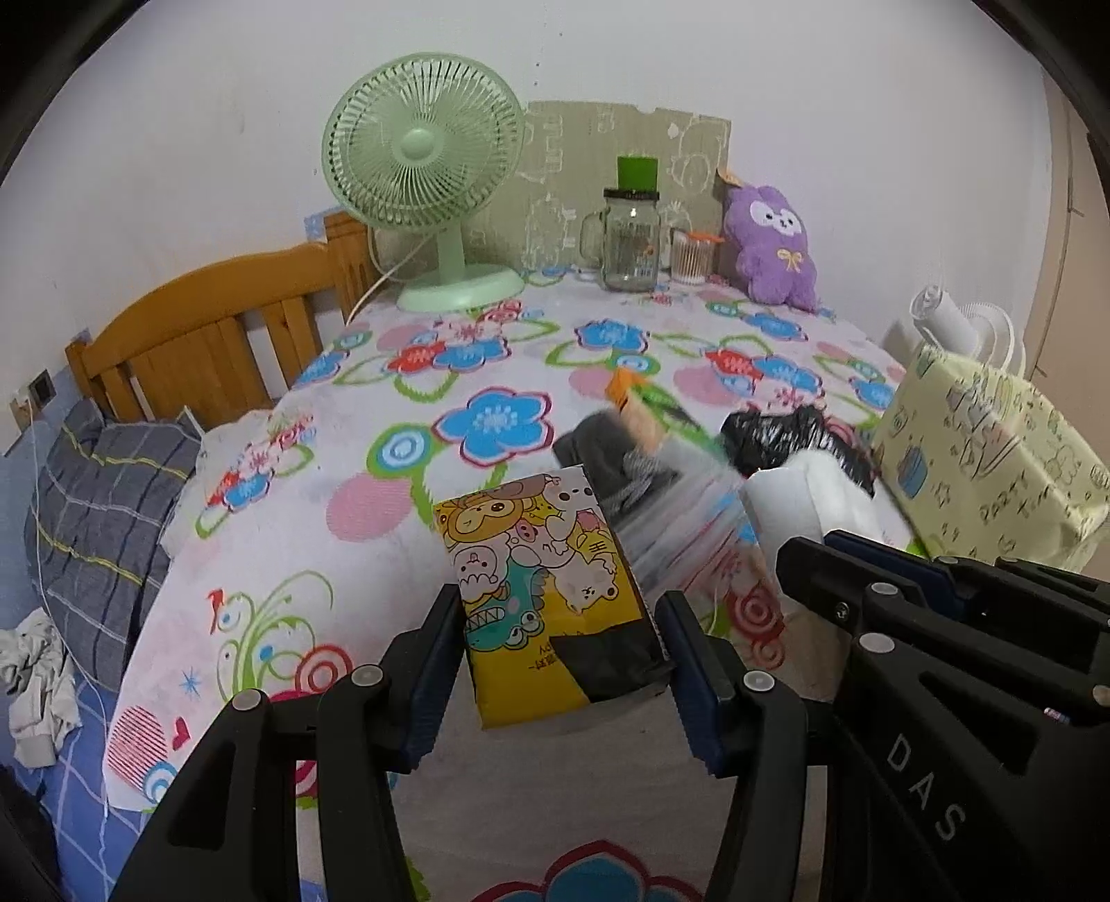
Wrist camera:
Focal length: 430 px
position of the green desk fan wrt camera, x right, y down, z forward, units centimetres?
[-13.0, -33.9, 29.6]
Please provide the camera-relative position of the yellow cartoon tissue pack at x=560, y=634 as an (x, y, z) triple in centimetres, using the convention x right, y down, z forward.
[0.0, 3.5, 9.6]
